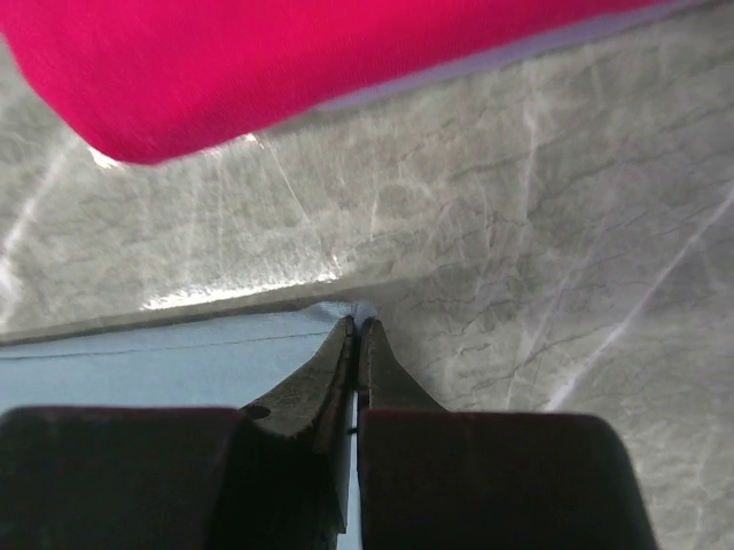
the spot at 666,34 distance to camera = 4.8 in
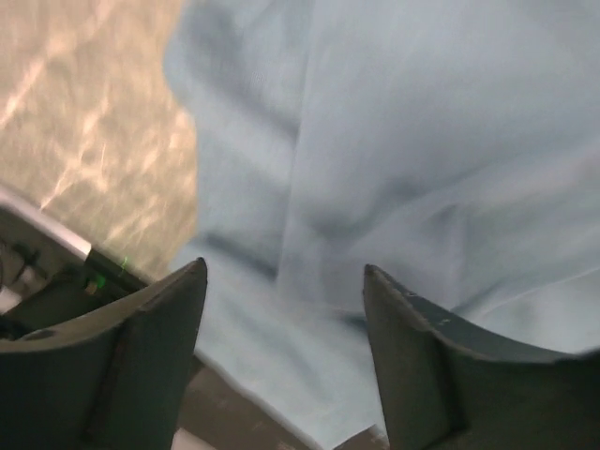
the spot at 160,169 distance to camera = 9.4 in
